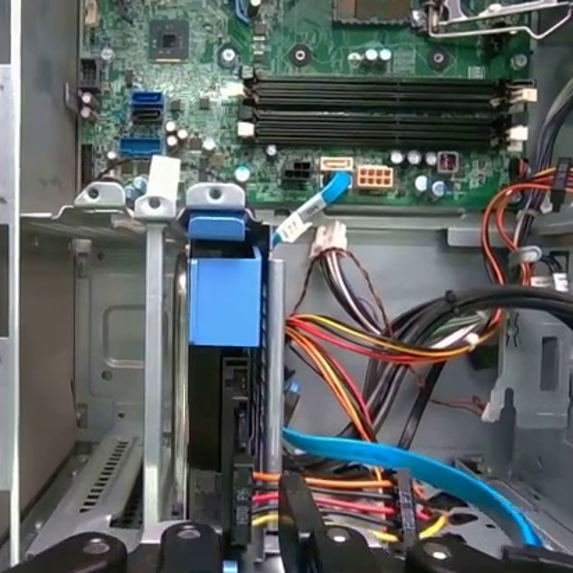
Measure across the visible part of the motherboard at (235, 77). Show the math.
True size ~ 24.5 cm
Edges: (79, 77), (526, 77)
Size in the image = 526 - 79 = 447 px
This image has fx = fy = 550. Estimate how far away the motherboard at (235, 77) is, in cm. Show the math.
Distance = focal length * true size / size in the image = 550 * 24.5 / 447 = 30.1 cm
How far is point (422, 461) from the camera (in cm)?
19.1
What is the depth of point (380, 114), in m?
0.297
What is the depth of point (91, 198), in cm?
16.5
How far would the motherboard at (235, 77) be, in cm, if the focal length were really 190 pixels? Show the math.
Distance = focal length * true size / size in the image = 190 * 24.5 / 447 = 10.4 cm
